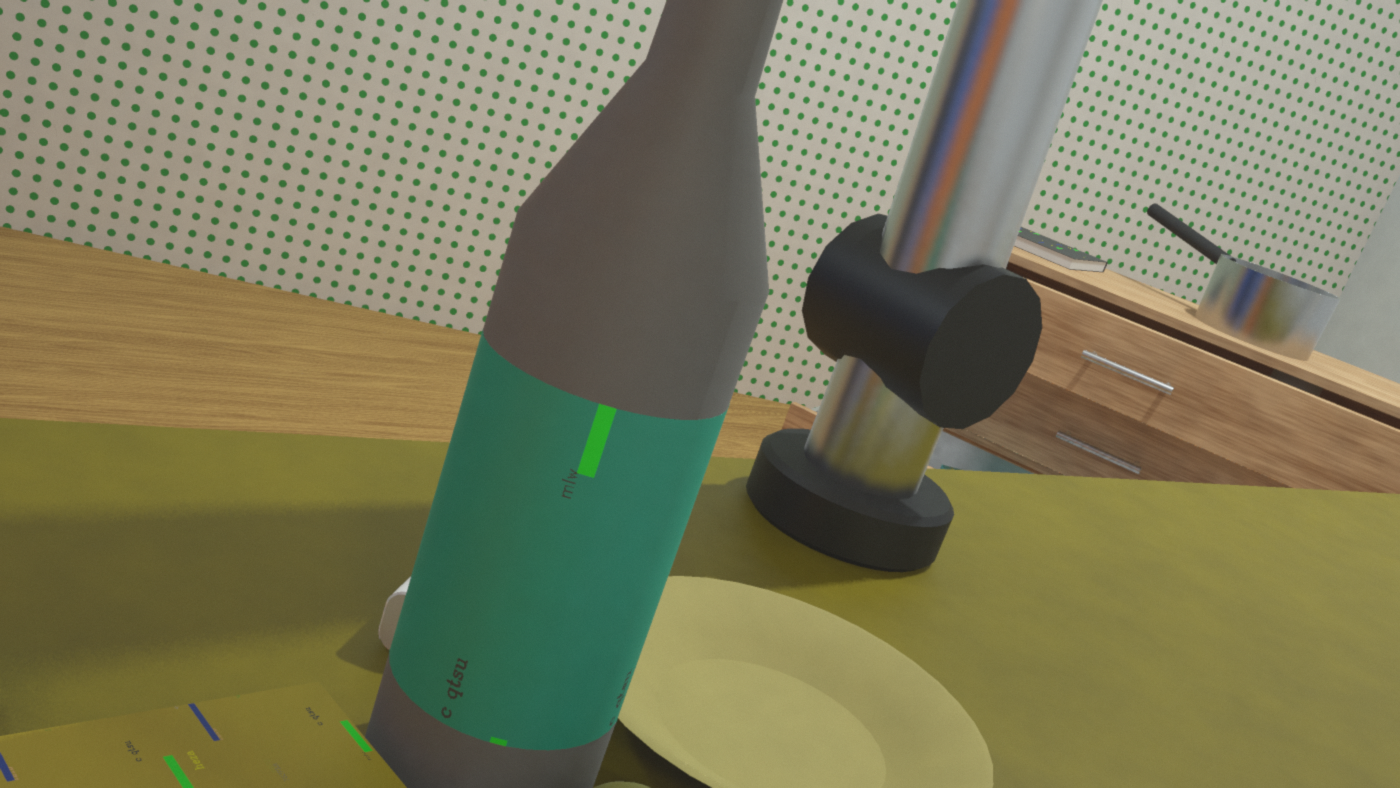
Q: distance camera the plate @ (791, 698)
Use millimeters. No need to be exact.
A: 536 mm
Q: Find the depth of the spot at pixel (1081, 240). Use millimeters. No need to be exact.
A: 3322 mm
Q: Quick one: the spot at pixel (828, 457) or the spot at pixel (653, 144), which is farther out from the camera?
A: The spot at pixel (828, 457)
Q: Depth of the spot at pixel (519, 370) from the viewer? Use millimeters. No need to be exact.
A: 352 mm
